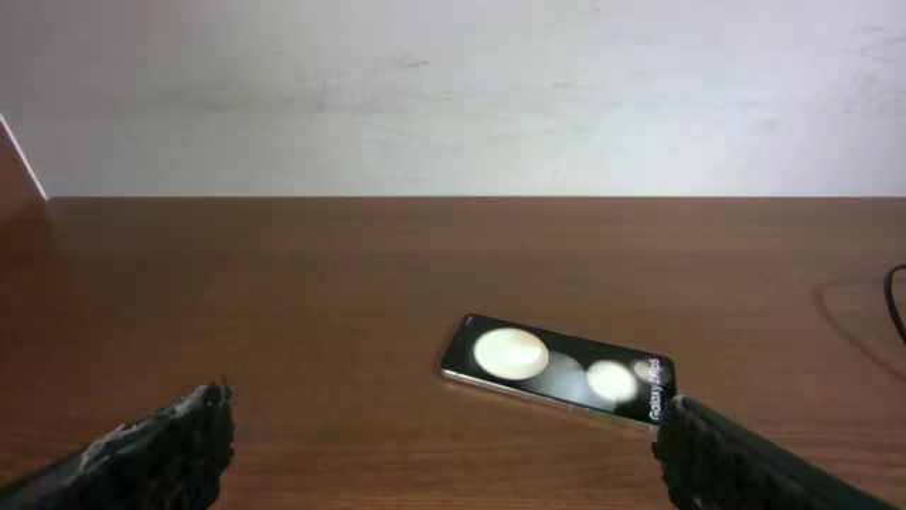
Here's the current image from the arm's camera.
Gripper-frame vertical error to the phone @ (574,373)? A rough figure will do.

15cm down

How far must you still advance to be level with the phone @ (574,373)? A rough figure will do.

19cm

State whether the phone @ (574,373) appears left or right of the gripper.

right

